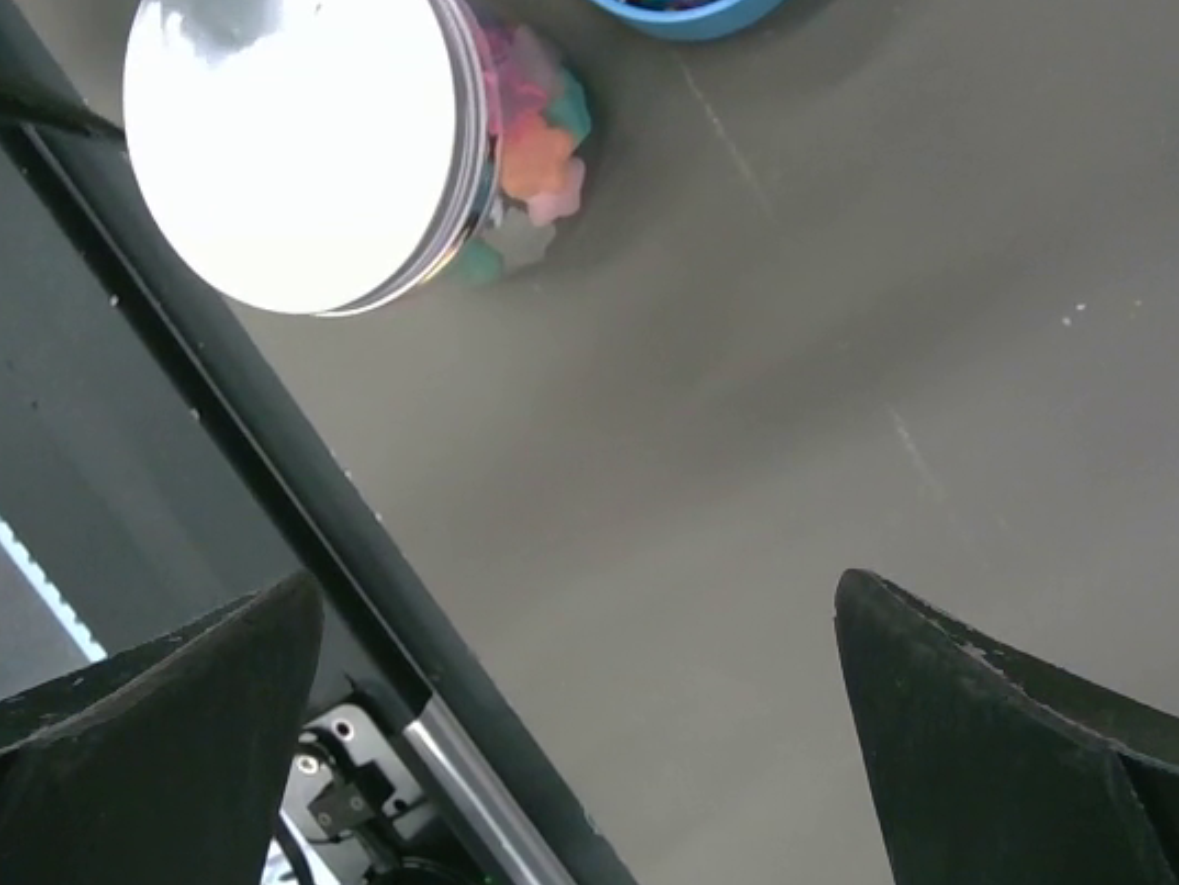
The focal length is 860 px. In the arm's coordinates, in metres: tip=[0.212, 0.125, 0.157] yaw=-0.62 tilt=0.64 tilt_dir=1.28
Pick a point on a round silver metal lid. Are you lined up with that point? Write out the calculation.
Round silver metal lid: at (295, 128)
Where the gripper would land if it went straight down: (686, 418)
Offset right in the picture: about -0.073 m
Offset up in the picture: about 0.081 m
Picture right, in the arm's axes = (cos(yaw), sin(yaw)) = (cos(-0.62), sin(-0.62)) = (0.814, -0.581)
Picture up, in the arm's axes = (-sin(yaw), cos(yaw)) = (0.581, 0.814)
Move = offset right * picture right + offset up * picture up = -0.073 * (0.814, -0.581) + 0.081 * (0.581, 0.814) = (-0.012, 0.108) m
Goal = tip + move = (0.212, 0.125) + (-0.012, 0.108) = (0.200, 0.233) m
Distance to move = sqrt((-0.012)^2 + 0.108^2) = 0.109 m
Lined up (within 0.02 m)? 0.109 >= 0.02, so no
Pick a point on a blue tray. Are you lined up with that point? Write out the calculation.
Blue tray: at (743, 7)
Where the gripper would land if it went straight down: (686, 418)
Offset right in the picture: about 0.015 m
Offset up in the picture: about 0.116 m
Picture right, in the arm's axes = (cos(yaw), sin(yaw)) = (cos(-0.62), sin(-0.62)) = (0.814, -0.581)
Picture up, in the arm's axes = (-sin(yaw), cos(yaw)) = (0.581, 0.814)
Move = offset right * picture right + offset up * picture up = 0.015 * (0.814, -0.581) + 0.116 * (0.581, 0.814) = (0.080, 0.086) m
Goal = tip + move = (0.212, 0.125) + (0.080, 0.086) = (0.292, 0.211) m
Distance to move = sqrt(0.080^2 + 0.086^2) = 0.117 m
Lined up (within 0.02 m)? 0.117 >= 0.02, so no
